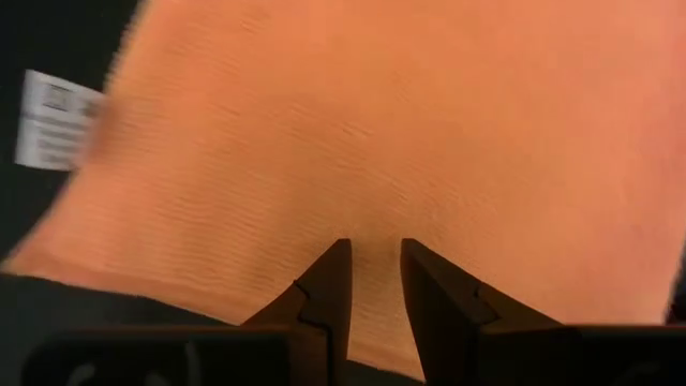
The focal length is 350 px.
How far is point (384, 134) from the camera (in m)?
0.117
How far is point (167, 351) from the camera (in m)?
0.035
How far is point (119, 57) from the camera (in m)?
0.107
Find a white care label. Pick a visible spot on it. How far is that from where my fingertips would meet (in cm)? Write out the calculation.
Where the fingertips would meet: at (377, 256), depth ~ 11.0 cm
White care label: at (54, 121), depth ~ 10.4 cm
Ahead = object depth - fingertip depth = 10.4 - 11.0 = -0.6 cm
Right of the fingertips ~ -9.9 cm
Down from the fingertips ~ -4.2 cm
Total distance = sqrt(ahead**2 + right**2 + down**2) = sqrt((-0.6)**2 + (-9.9)**2 + (-4.2)**2) = 10.8 cm
